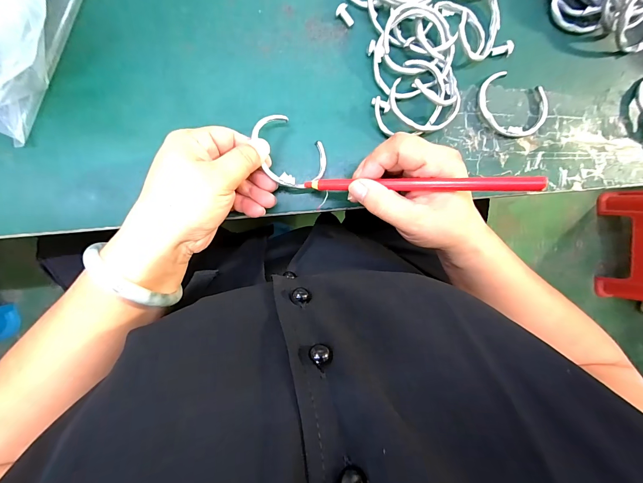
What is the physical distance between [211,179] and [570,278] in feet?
4.41

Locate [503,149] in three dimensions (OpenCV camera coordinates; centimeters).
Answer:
(17.3, -8.8, 27.9)

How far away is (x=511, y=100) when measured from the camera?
0.28 m

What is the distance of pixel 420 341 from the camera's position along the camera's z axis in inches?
6.12

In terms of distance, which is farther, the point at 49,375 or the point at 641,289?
the point at 641,289

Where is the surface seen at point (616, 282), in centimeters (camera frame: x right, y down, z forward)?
(110.1, 15.4, 109.3)

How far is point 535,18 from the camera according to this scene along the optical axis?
27.5cm

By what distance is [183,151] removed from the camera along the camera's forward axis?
0.647 ft

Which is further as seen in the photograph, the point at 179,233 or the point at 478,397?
the point at 179,233

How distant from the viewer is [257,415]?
0.12 meters

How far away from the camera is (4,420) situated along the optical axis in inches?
7.19

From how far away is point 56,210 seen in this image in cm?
25.0

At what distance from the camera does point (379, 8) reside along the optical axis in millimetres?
259

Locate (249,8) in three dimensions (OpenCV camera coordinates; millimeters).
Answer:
(-62, -202, 254)

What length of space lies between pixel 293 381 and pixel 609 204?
1.44 m

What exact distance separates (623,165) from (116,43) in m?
0.48

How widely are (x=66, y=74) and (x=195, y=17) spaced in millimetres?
118

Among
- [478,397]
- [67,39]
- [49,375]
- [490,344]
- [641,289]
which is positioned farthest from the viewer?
[641,289]

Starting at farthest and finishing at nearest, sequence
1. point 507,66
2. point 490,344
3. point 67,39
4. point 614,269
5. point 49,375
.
point 614,269 > point 507,66 > point 67,39 > point 49,375 > point 490,344

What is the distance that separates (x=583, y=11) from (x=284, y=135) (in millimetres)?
296

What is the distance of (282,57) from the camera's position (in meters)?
0.26

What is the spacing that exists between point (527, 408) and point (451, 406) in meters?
0.04

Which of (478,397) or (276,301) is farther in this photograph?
(276,301)
